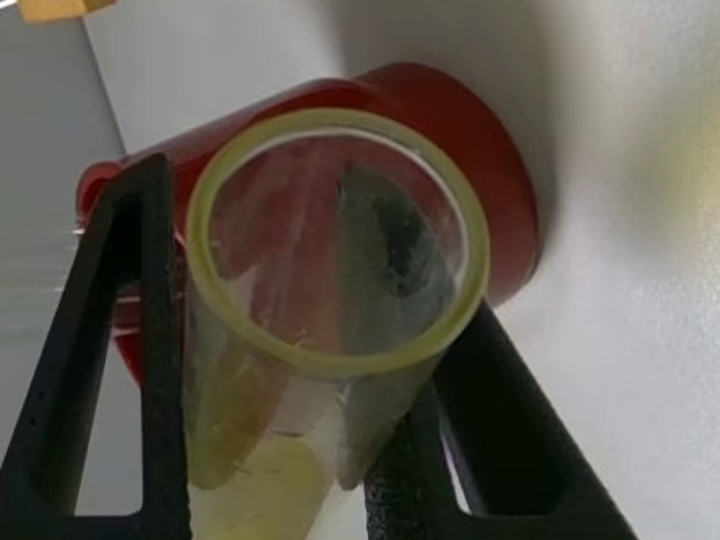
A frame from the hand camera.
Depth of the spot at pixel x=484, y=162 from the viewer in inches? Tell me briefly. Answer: Depth: 10.2 inches.
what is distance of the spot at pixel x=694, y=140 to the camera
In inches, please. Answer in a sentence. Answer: It's roughly 8.8 inches from the lens.
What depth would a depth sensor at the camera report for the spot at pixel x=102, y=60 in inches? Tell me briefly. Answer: About 17.5 inches.
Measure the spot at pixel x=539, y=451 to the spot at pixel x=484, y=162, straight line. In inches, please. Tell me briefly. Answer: Around 6.8 inches, point to point.
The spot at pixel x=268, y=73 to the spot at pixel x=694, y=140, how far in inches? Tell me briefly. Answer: About 6.2 inches.
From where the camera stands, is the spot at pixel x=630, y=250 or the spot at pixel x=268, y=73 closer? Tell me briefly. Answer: Should be the spot at pixel x=630, y=250.
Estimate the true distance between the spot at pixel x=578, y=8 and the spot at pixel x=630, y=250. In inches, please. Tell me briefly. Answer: ~2.2 inches
